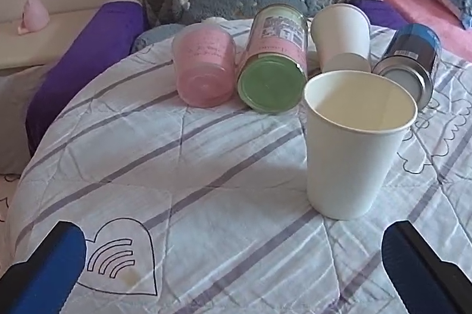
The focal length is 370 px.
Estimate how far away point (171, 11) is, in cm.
101.1
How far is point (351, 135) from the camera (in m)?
0.195
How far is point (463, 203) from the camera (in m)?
0.244
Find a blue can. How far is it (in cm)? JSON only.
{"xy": [408, 62], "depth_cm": 31.4}
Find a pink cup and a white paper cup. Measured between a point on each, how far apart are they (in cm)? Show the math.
Pink cup: at (205, 66), depth ~ 33.2 cm
White paper cup: at (349, 145), depth ~ 20.0 cm
Offset in the image plane ~ 11.0 cm
Depth offset = 33.2 - 20.0 = 13.2 cm
Total distance = sqrt(offset in the image plane**2 + depth offset**2) = sqrt(11.0**2 + 13.2**2) = 17.2 cm
